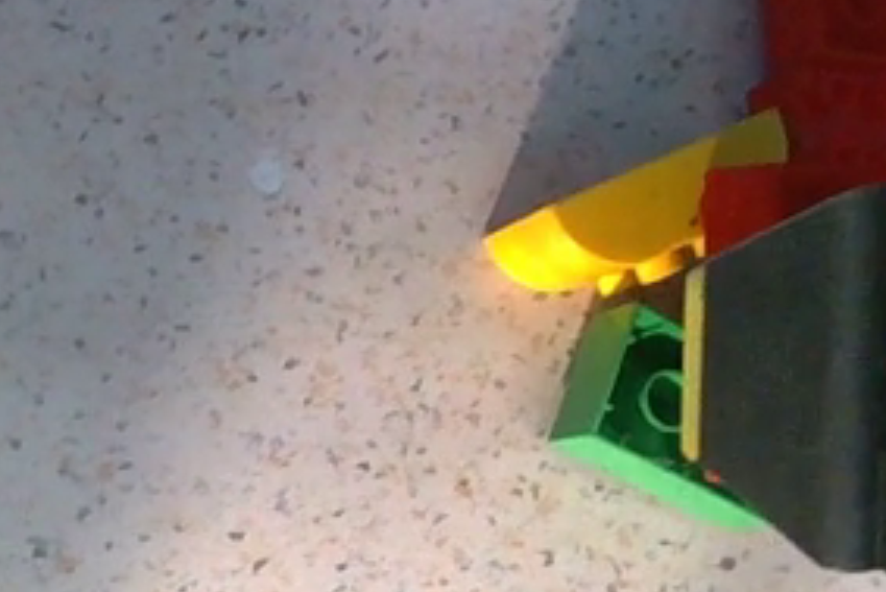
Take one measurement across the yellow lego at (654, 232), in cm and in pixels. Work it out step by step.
Actual span ≈ 2.2 cm
Opposite edges: (629, 174), (672, 271)
Span in pixels = √((672 − 629)² + (271 − 174)²) = 106 px
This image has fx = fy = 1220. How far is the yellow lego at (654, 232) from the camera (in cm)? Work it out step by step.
Depth = focal length × actual span / span in pixels = 1220 × 2.2 / 106 = 25.3 cm
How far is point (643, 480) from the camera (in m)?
0.26
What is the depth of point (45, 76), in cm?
25.3
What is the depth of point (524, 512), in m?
0.27
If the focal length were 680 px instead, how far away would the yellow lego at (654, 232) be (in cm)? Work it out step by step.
Depth = focal length × actual span / span in pixels = 680 × 2.2 / 106 = 14.1 cm
